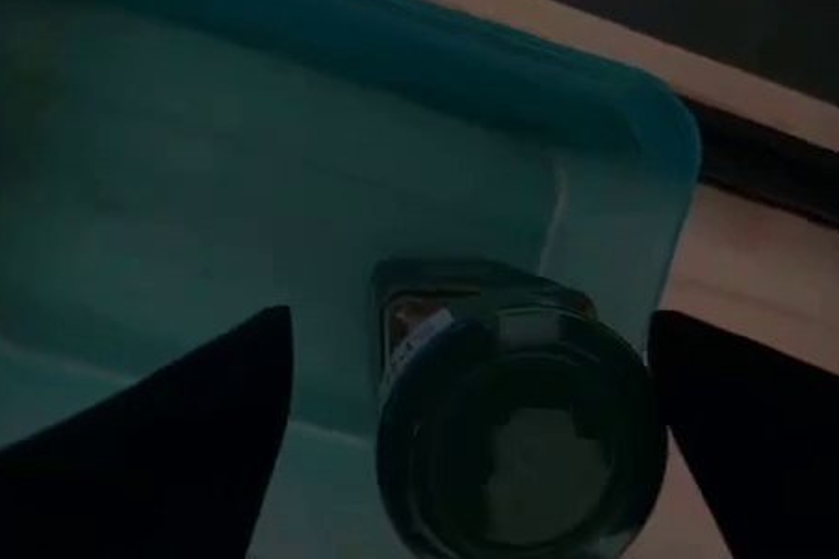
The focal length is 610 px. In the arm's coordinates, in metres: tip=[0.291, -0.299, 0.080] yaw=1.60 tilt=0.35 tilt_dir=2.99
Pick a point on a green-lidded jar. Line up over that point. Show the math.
Green-lidded jar: pixel (518, 431)
Where the gripper would land: (484, 330)
Offset right in the image ≈ 0.003 m
Offset up in the image ≈ -0.012 m
Image right, in the arm's axes = (cos(yaw), sin(yaw)) = (cos(1.60), sin(1.60)) = (-0.029, 1.000)
Image up, in the arm's axes = (-sin(yaw), cos(yaw)) = (-1.000, -0.029)
Move = offset right × image right + offset up × image up = 0.003 × (-0.029, 1.000) + (-0.012) × (-1.000, -0.029) = (0.012, 0.003) m
Goal = tip + move = (0.291, -0.299) + (0.012, 0.003) = (0.303, -0.296) m
Distance to move = √(0.012² + 0.003²) = 0.012 m
Already lined up (within 0.02 m)? 0.012 < 0.02, so yes
